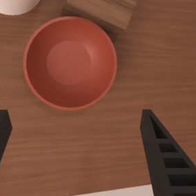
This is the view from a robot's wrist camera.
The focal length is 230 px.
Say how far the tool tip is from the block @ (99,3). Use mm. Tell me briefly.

The distance separating the block @ (99,3) from the fingertips is 134 mm.

